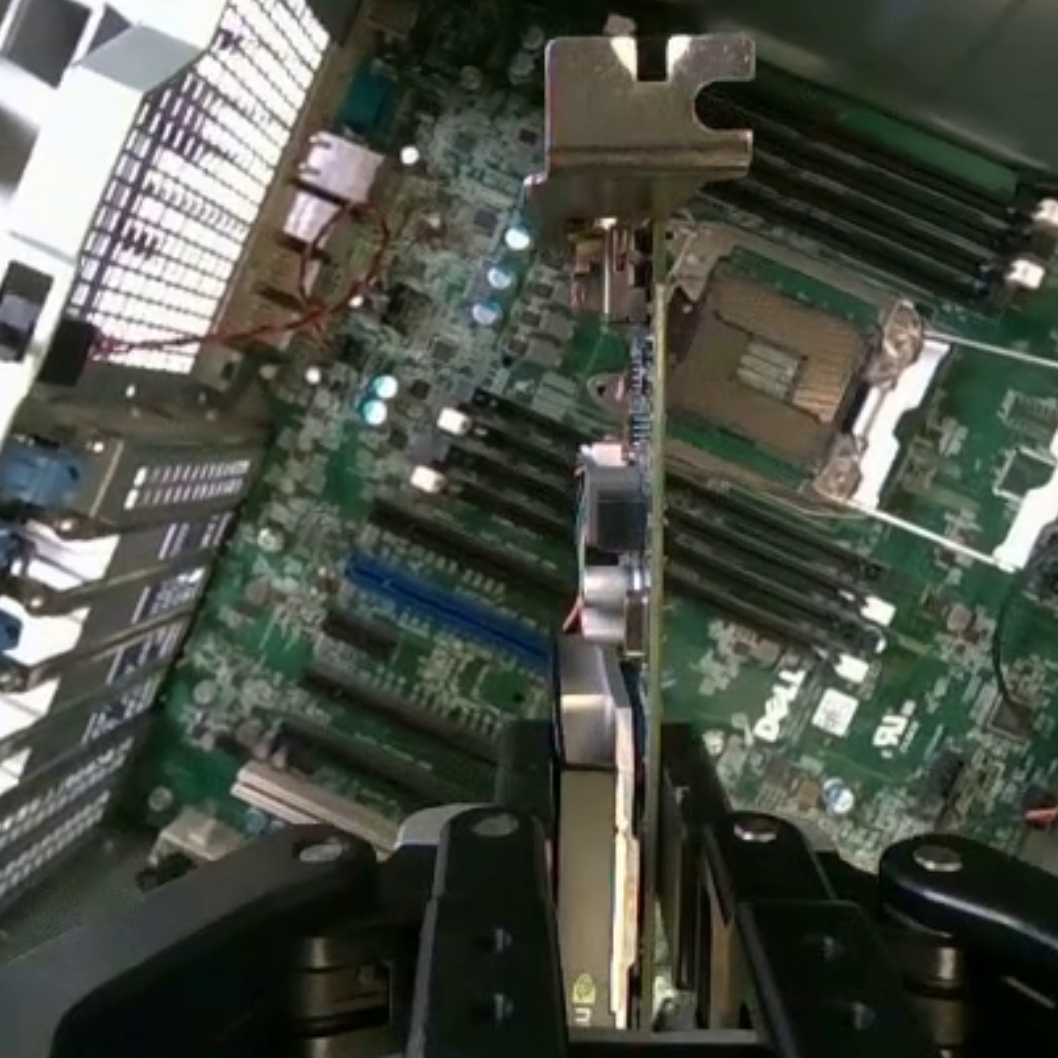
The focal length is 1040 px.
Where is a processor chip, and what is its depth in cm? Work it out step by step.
Location: (767, 367)
Endpoints: (732, 430), (785, 298)
Apparent span = sqrt((785 - 732)^2 + (430 - 298)^2) = 142 px
Actual span ≈ 4.6 cm
Distance from the camera = focal length * actual span / apparent span = 1040 * 4.6 / 142 = 33.7 cm
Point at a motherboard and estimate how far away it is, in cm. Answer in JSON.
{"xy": [930, 361], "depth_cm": 32.2}
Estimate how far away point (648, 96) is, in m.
0.126
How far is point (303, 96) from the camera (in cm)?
31.0
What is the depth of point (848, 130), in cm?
33.3
